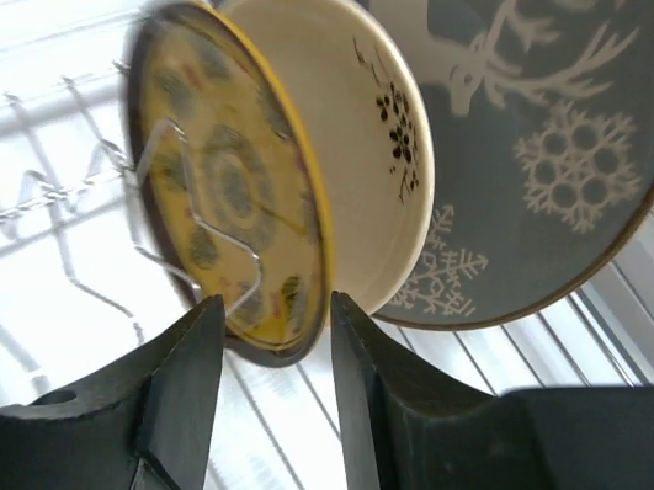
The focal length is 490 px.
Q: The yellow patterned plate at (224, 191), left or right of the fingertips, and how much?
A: 2 centimeters to the left
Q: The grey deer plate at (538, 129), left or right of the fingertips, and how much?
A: 9 centimeters to the right
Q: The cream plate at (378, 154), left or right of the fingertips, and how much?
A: 4 centimeters to the right
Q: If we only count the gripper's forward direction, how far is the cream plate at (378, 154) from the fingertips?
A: 6 centimeters
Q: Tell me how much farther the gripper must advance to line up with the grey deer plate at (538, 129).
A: 6 centimeters
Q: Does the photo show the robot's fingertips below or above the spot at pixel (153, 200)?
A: below
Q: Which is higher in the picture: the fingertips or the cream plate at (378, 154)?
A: the cream plate at (378, 154)
